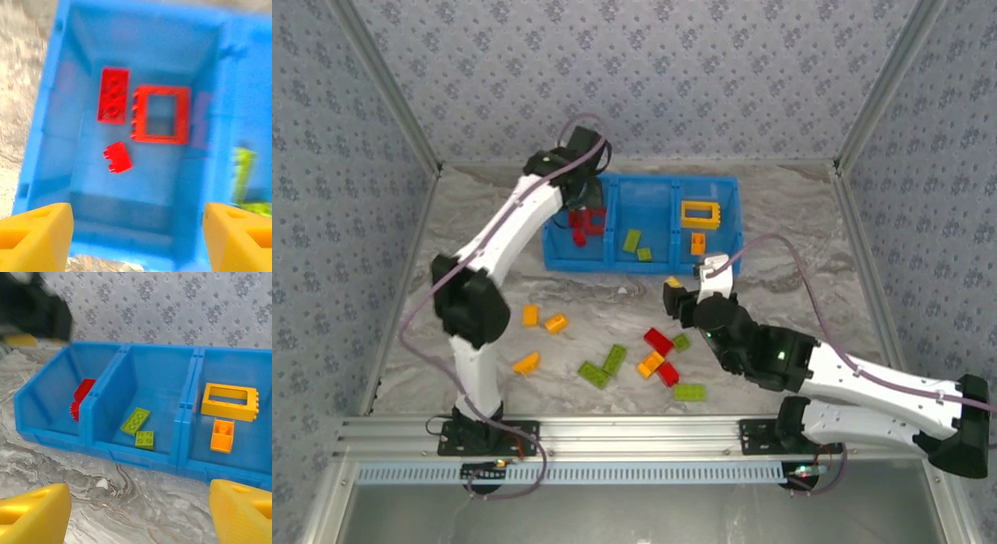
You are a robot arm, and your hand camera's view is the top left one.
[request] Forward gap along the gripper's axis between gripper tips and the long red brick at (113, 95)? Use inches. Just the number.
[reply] 7.8
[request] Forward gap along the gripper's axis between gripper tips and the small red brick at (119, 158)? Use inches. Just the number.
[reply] 5.9
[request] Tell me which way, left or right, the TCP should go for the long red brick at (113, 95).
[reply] left
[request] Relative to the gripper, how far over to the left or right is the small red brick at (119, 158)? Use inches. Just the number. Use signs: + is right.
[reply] -0.8
